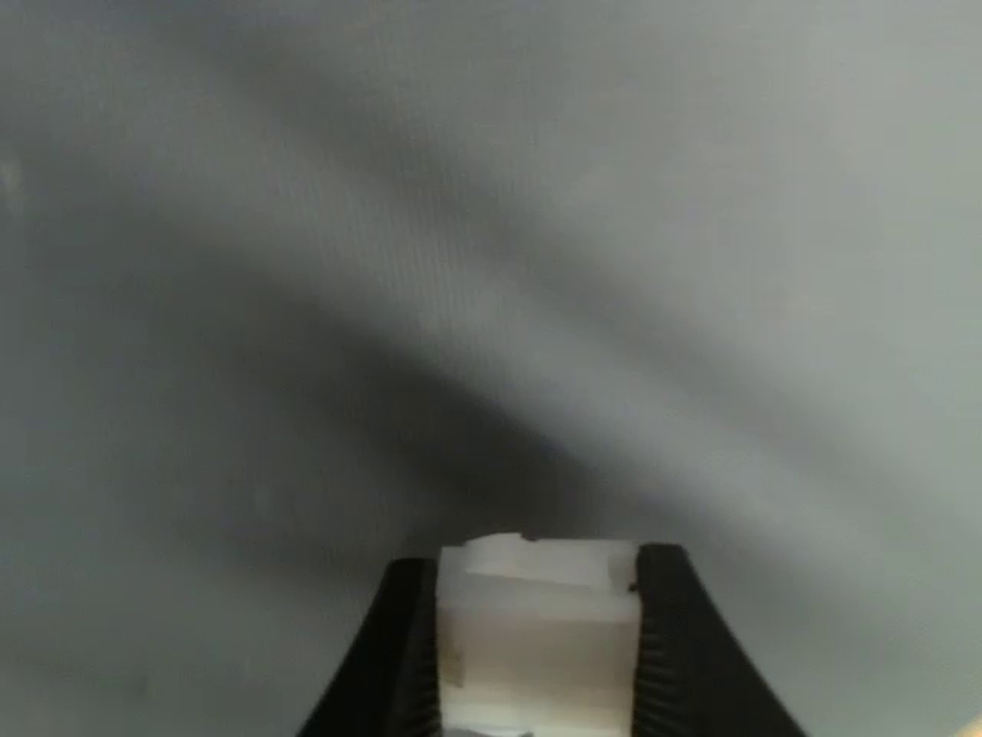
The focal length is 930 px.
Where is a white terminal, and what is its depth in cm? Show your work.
Pixel: (537, 618)
Endpoints: (438, 635), (637, 635)
Apparent size = 637 - 438 = 199 px
Actual size ≈ 2.2 cm
Depth = focal length * actual size / apparent size = 930 * 2.2 / 199 = 10.3 cm
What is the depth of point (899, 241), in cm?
11.4
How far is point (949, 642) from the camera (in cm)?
15.1
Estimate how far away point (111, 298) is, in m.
0.116
